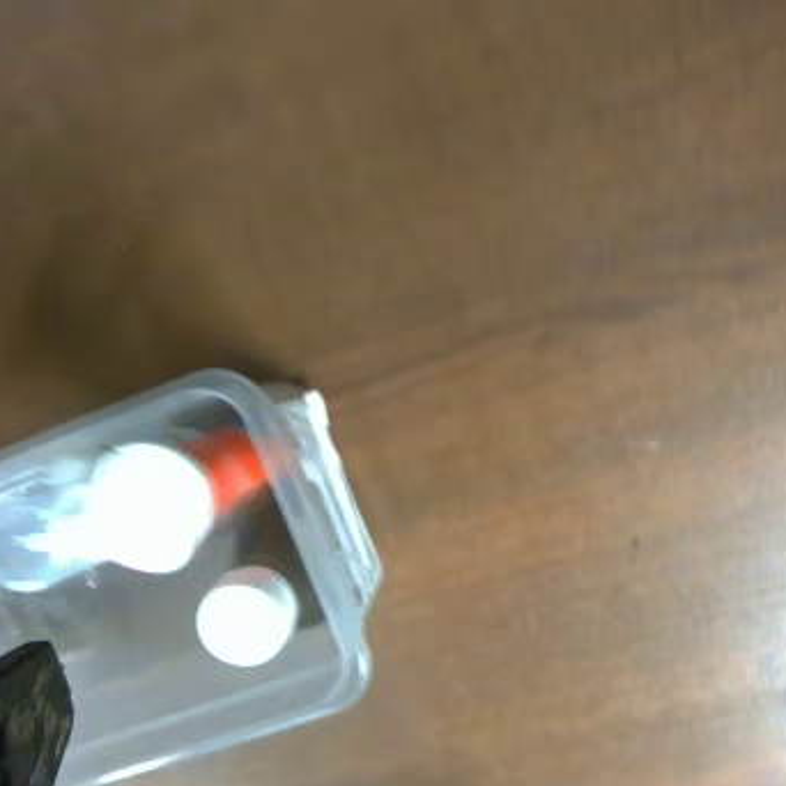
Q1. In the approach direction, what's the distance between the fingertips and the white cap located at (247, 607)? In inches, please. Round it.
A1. 5

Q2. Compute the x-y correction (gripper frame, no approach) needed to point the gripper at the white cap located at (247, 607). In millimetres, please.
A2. 63 to the left and 96 down

